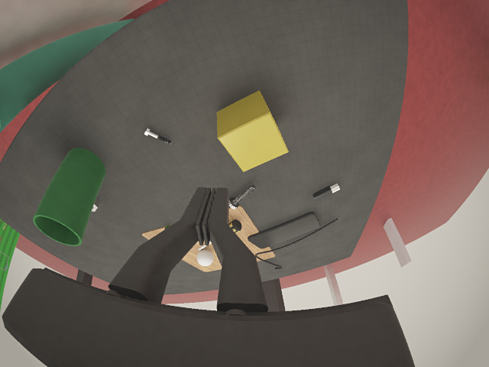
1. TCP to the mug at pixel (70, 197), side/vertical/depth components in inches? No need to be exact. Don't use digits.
left seven inches; down one inch; forward two inches
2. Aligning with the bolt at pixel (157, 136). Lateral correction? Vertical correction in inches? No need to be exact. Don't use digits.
left three inches; up zero inches
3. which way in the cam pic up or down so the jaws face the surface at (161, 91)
up
